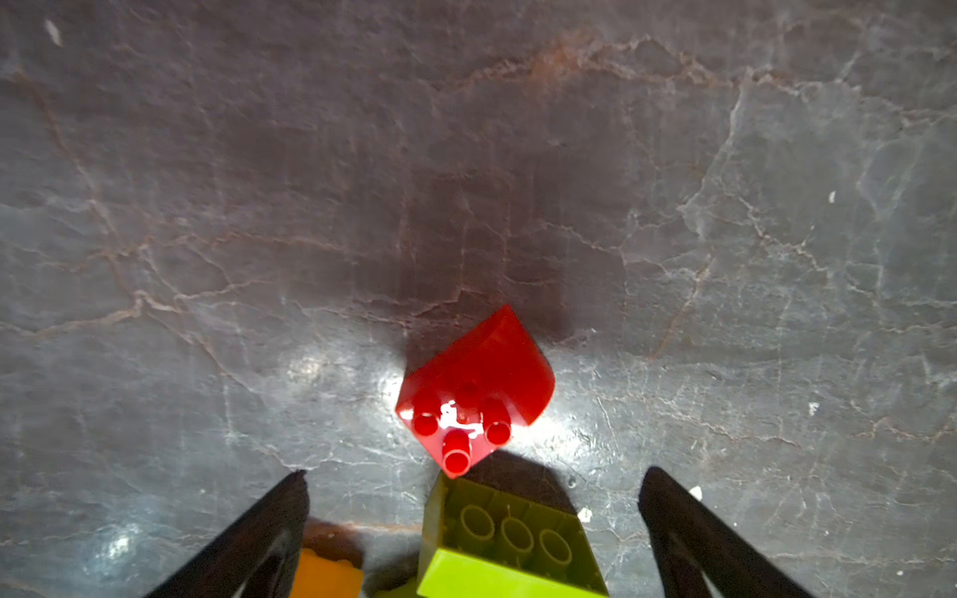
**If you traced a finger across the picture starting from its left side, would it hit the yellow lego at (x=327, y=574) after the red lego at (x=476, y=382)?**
no

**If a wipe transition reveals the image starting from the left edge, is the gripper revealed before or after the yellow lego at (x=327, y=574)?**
after

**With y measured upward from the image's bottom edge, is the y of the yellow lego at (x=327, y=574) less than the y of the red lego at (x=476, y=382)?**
yes

